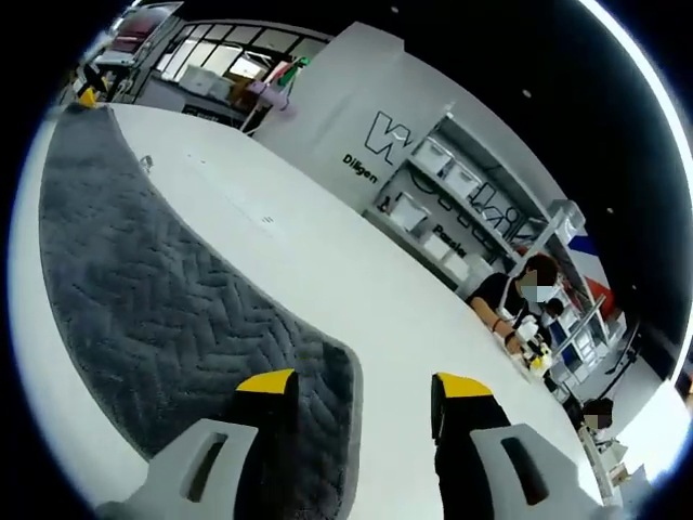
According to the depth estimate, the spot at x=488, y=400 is 7.4 centimetres from the camera.
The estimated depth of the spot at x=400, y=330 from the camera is 33.1 centimetres.
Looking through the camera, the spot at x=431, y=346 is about 36.1 centimetres away.
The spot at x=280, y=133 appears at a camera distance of 224.9 centimetres.
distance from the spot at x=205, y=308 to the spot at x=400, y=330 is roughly 27.0 centimetres
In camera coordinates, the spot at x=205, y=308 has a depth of 12.8 centimetres.
